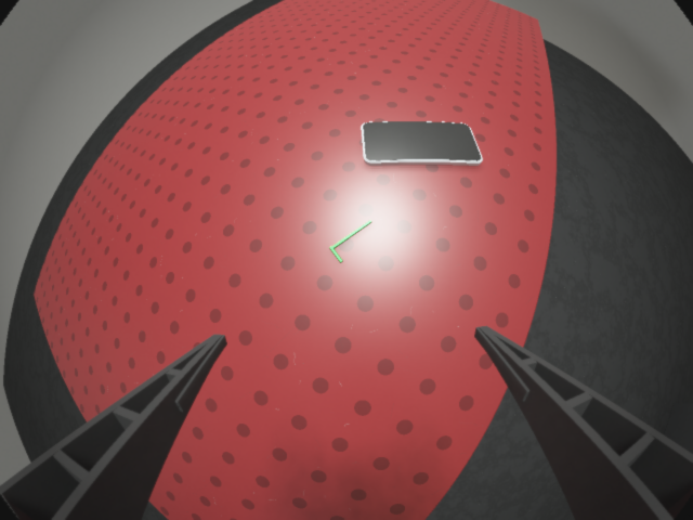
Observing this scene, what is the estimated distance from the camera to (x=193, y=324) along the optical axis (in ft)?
0.79

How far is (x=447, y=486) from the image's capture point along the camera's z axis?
0.553 ft

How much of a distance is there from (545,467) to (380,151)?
64.73 inches

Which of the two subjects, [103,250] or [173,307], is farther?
[103,250]

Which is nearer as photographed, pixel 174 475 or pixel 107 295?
pixel 174 475

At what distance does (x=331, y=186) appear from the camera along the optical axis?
27.7 centimetres

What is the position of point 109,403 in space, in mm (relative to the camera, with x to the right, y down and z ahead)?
(-331, 201, 215)

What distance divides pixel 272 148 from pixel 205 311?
0.701 feet

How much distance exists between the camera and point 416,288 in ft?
0.77

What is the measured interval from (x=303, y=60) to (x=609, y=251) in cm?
193.7

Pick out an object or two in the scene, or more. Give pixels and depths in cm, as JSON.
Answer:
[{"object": "phone", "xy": [419, 143], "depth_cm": 27.7}, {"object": "hex key", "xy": [345, 238], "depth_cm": 25.2}]

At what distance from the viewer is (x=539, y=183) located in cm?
25.8

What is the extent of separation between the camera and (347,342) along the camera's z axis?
0.23 meters

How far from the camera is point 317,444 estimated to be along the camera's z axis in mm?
196

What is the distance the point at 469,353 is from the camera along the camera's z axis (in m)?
0.21

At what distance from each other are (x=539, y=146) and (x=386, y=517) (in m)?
0.49

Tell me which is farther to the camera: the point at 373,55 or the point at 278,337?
the point at 373,55

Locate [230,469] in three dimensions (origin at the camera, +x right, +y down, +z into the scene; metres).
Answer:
(-0.121, 0.218, 0.189)
